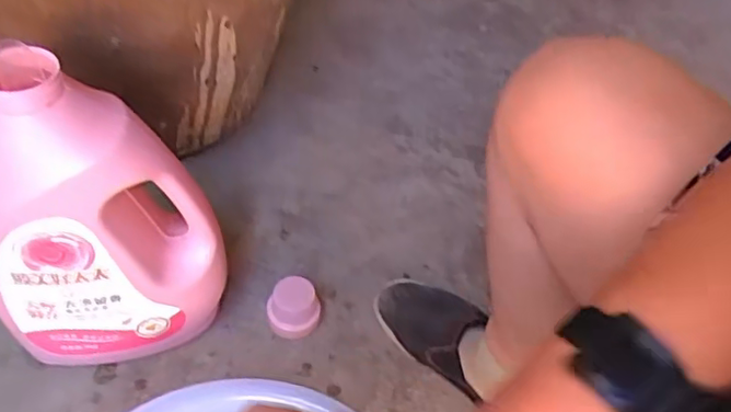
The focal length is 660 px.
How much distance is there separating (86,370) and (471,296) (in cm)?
44.3

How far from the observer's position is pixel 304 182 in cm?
92.5

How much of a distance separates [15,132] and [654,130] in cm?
44.5

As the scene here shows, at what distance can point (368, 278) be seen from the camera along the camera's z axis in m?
0.83

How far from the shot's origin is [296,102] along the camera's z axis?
1.05 meters

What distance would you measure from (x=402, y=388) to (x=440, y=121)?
46.8 centimetres

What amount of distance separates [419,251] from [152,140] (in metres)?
0.39

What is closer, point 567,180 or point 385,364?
point 567,180

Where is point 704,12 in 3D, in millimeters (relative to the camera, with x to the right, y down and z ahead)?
(676, -386, 1327)

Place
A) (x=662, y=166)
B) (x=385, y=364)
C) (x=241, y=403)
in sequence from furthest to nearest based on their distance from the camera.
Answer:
1. (x=385, y=364)
2. (x=241, y=403)
3. (x=662, y=166)

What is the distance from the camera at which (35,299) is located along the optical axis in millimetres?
617

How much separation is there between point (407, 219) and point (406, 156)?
13.0cm

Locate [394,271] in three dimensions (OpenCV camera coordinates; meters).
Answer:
(0.037, 0.082, 0.839)

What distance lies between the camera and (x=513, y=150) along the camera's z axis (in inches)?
16.24

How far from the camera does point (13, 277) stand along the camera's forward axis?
590 mm

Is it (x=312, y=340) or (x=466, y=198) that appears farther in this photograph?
(x=466, y=198)

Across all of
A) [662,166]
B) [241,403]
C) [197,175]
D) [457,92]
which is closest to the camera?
[662,166]

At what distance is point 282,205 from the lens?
0.89 m

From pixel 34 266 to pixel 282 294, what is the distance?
0.846 ft

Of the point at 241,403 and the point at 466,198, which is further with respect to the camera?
the point at 466,198

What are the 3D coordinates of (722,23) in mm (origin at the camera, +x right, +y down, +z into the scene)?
(707, -360, 1314)

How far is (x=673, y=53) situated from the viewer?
1.26 m

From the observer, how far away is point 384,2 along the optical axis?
124.4 centimetres
